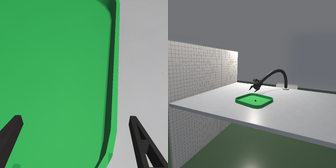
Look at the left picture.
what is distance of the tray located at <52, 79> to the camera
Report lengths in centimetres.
18.7 centimetres
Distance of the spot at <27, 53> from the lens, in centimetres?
20.3 centimetres
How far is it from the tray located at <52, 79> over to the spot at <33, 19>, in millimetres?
103 millimetres
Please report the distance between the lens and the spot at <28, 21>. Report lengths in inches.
9.2 inches
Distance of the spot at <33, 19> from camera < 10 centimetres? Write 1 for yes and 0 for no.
0
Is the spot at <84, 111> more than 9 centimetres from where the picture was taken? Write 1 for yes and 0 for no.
1
